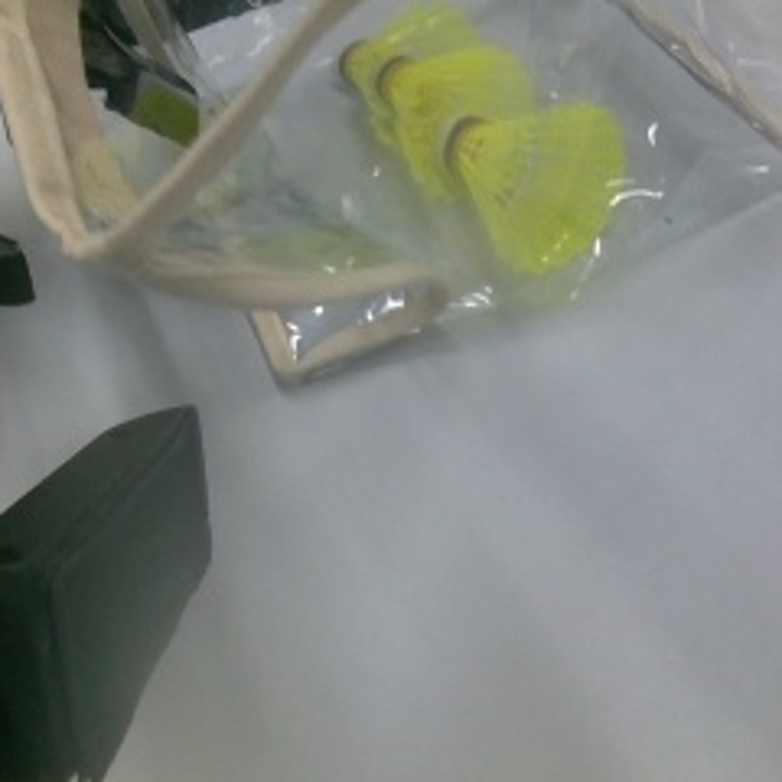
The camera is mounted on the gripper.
Considering the gripper fingers open to 10 cm, is the yellow shuttlecock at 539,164 narrow enough to fit between them?
[1] Yes
[2] No
1
Horizontally speaking, does the yellow shuttlecock need to move left or right to be in the middle of the image?
[1] left
[2] right
1
In the photo, is the bag at 366,171 further right or further left than the yellow shuttlecock?
[1] left
[2] right
1
